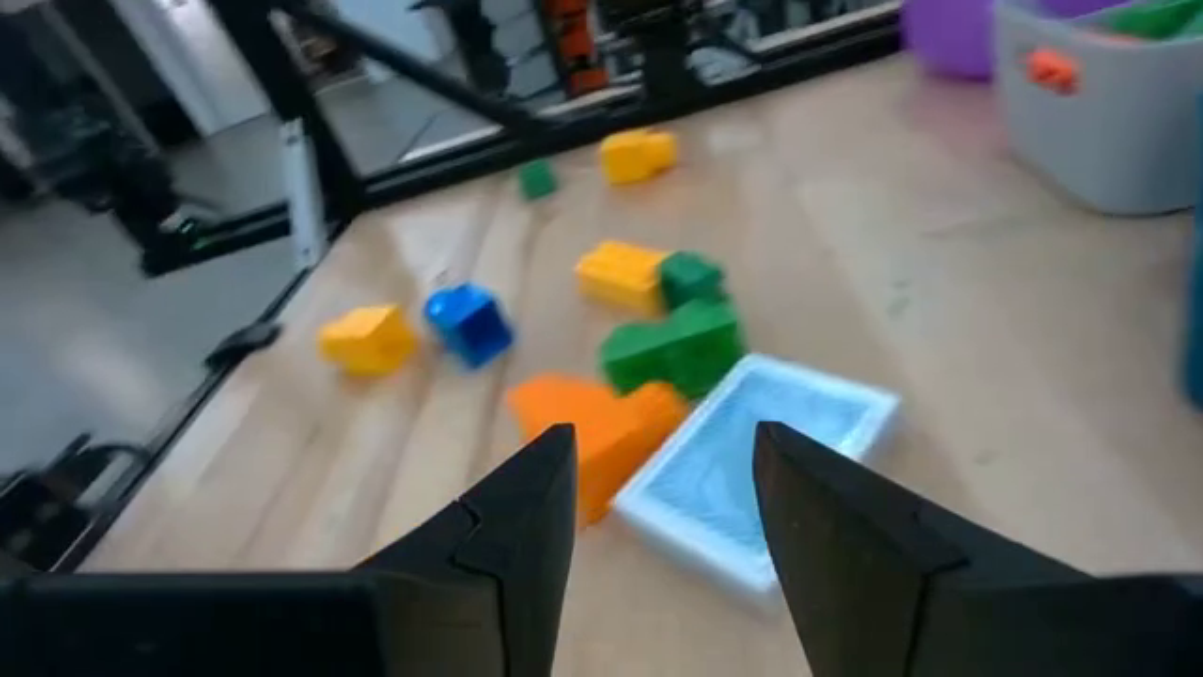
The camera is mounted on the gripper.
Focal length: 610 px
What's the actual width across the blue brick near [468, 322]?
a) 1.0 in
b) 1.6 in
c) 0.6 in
b) 1.6 in
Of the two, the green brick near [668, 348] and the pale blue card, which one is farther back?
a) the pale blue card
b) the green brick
b) the green brick
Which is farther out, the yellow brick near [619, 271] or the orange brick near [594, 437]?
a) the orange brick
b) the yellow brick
b) the yellow brick
